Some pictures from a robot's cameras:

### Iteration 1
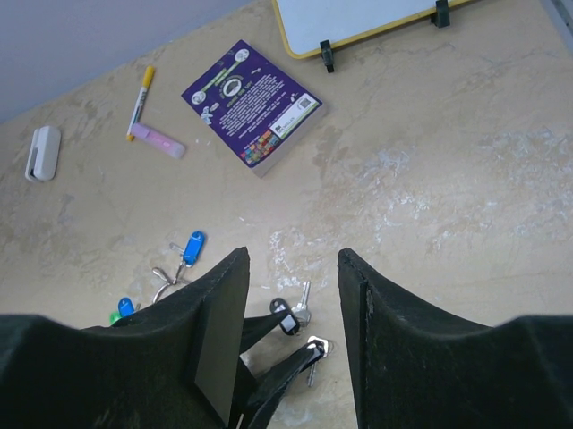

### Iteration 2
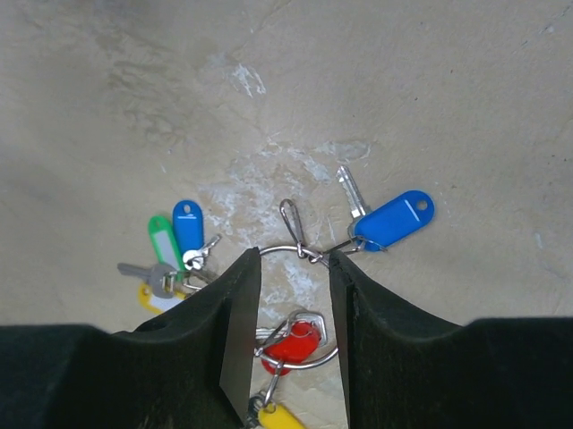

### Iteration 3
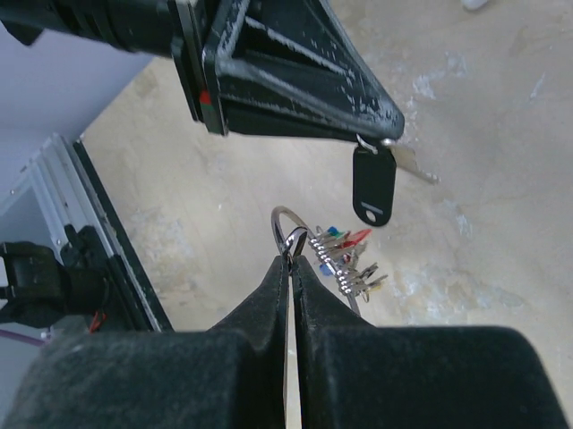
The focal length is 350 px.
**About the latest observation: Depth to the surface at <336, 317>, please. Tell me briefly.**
Maybe 80 millimeters.

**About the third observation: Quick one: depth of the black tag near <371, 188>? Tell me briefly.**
About 164 millimeters.

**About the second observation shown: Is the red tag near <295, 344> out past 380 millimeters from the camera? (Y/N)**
N

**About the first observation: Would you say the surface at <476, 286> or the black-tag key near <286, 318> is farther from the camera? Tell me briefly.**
The black-tag key near <286, 318>.

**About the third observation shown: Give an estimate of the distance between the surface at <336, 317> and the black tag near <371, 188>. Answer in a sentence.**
I'd say 95 millimeters.

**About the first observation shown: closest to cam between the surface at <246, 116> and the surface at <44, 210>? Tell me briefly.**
The surface at <246, 116>, it seems.

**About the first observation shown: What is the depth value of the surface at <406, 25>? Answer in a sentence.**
I'd say 469 millimeters.

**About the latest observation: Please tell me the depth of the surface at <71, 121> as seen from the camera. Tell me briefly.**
593 millimeters from the camera.

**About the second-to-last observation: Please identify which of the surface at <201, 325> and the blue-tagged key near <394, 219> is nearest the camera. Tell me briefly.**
The surface at <201, 325>, I think.

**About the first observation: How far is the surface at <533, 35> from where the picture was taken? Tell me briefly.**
Roughly 406 millimeters from the viewpoint.

